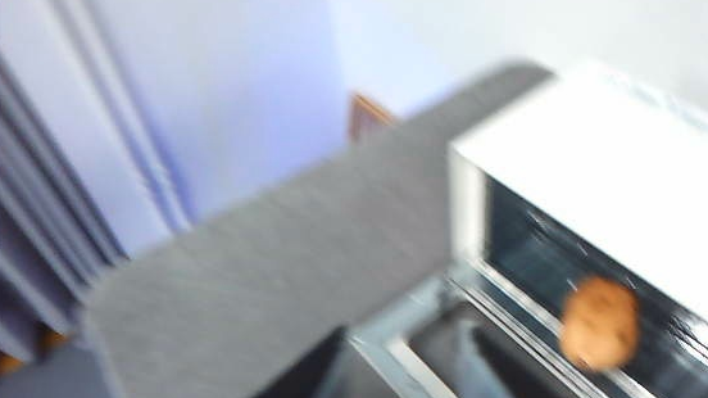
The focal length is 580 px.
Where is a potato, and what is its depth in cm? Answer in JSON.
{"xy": [599, 322], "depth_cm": 48.1}
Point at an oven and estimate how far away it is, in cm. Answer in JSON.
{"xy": [658, 177], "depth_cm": 50.1}
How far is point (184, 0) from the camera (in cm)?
108.5
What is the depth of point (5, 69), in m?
1.00
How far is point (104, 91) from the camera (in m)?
1.11
